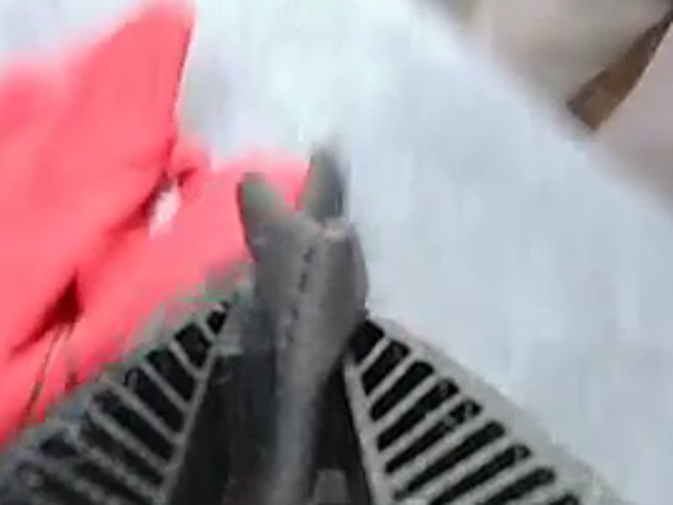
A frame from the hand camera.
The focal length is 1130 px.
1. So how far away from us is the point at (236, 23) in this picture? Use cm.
52.5 cm
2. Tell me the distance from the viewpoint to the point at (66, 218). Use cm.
40.4 cm
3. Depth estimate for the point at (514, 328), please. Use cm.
46.6 cm
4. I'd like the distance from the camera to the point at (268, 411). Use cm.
12.2 cm
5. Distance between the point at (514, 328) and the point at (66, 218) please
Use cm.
18.3 cm
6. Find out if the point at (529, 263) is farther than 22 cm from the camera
yes
